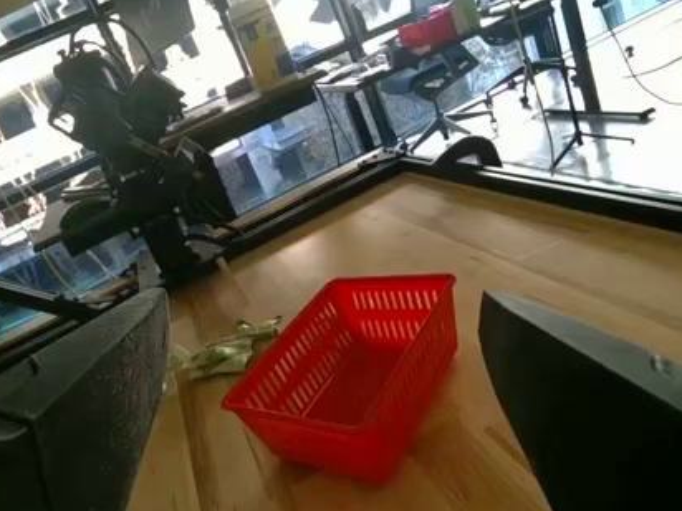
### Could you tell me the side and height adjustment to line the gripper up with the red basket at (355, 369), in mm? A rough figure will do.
right 45 millimeters; down 198 millimeters

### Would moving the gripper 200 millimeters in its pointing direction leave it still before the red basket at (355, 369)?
yep

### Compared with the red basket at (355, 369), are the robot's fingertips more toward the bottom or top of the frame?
top

